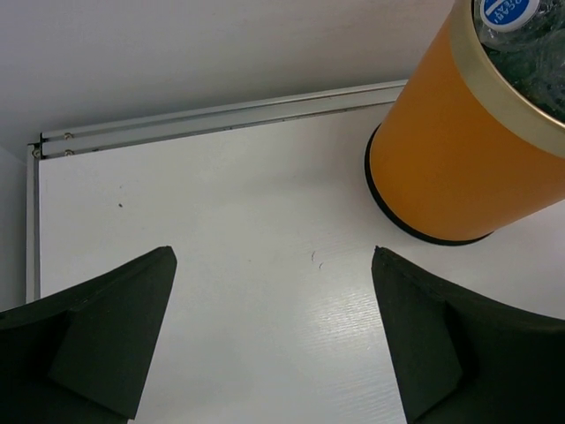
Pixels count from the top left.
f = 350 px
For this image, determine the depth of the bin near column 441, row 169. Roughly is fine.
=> 38cm
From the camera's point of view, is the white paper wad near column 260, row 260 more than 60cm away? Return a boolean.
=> not found
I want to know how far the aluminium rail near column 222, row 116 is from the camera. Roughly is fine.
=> 55cm
